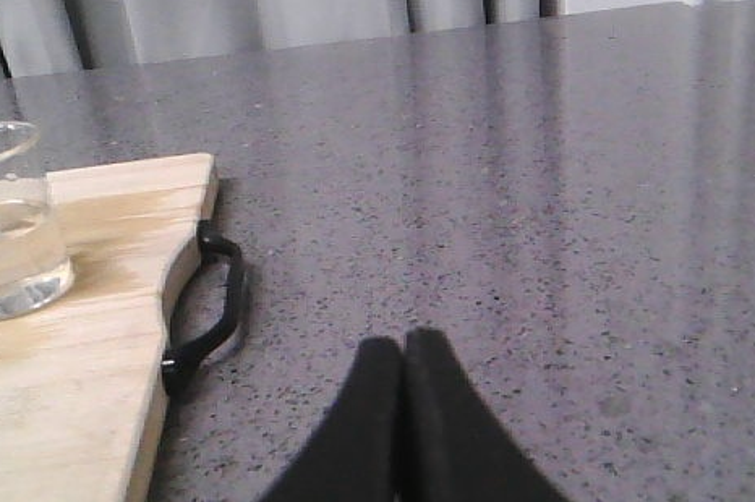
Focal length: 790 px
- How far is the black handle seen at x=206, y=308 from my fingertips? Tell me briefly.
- Something like 21.8 centimeters.
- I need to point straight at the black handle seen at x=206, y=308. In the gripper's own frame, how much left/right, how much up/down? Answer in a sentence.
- It's 7.9 centimeters to the left and 9.1 centimeters down in the gripper's frame.
